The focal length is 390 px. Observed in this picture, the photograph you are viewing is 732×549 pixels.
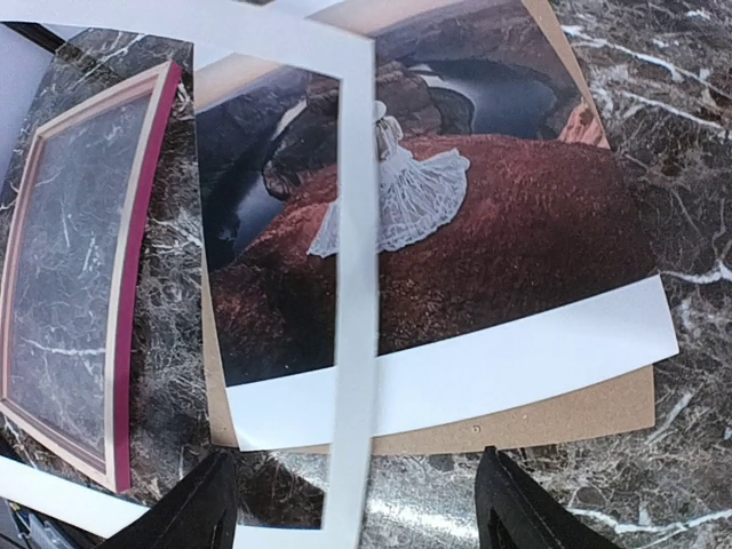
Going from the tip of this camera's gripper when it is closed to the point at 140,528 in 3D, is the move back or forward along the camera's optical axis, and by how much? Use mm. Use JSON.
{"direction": "back", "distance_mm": 36}

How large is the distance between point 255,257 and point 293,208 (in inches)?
1.75

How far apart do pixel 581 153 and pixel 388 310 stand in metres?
0.160

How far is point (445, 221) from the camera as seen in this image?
0.772 feet

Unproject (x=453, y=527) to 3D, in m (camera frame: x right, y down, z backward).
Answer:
(0.061, 0.158, -0.205)

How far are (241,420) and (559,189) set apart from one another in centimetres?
26.3

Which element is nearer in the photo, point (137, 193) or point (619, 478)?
point (619, 478)

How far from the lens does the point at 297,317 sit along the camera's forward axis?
0.258 m

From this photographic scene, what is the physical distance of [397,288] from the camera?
23.9 centimetres

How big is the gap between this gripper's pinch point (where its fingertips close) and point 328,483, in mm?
168

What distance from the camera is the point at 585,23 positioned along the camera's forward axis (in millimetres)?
222

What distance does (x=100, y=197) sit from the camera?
0.367 metres

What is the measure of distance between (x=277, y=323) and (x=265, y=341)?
16 mm

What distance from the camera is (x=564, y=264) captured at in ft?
0.680

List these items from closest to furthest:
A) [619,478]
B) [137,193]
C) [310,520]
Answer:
1. [619,478]
2. [310,520]
3. [137,193]

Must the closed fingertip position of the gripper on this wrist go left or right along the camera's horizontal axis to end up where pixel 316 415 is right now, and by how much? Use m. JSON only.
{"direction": "left", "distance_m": 0.026}

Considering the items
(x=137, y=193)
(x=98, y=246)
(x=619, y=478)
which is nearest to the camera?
(x=619, y=478)

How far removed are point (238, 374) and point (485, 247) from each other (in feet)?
0.615

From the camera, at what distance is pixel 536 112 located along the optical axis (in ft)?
0.741

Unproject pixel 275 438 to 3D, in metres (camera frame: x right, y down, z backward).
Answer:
(-0.055, 0.112, -0.249)

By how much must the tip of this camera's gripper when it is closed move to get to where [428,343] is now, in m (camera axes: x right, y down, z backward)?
(0.043, -0.011, -0.134)

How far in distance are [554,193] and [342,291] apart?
0.147 meters

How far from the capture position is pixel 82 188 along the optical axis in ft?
1.262

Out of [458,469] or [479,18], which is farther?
[479,18]

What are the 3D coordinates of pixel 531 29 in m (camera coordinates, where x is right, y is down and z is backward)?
(0.132, -0.185, -0.235)

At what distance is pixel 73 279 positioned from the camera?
36.4 cm

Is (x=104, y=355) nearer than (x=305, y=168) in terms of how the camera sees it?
No
